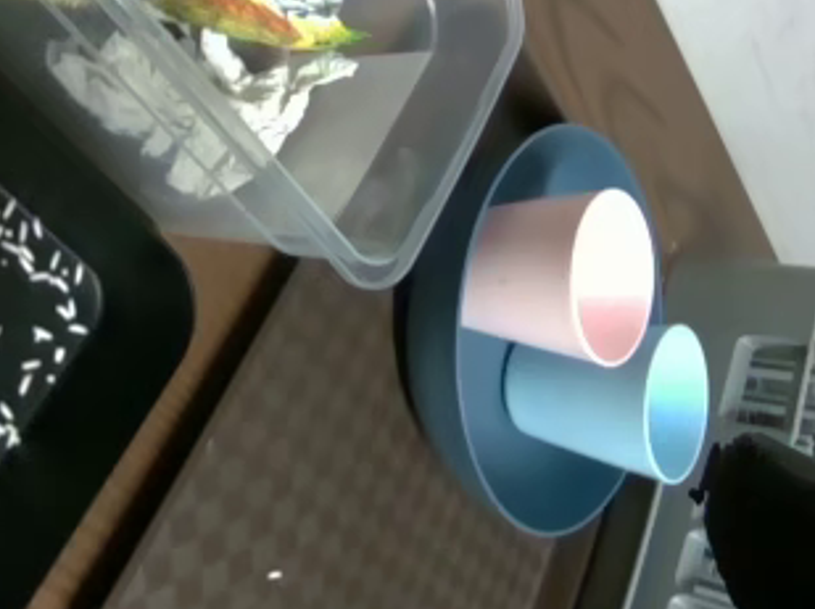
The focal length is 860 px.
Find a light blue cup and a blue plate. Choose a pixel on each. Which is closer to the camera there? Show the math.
Light blue cup: pixel (623, 415), depth ≈ 39.7 cm
Blue plate: pixel (547, 486), depth ≈ 44.4 cm
Compare the depths: 39.7 < 44.4
Closer: light blue cup
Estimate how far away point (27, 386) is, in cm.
27.7
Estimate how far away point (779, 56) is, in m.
0.614
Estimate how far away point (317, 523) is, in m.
0.366
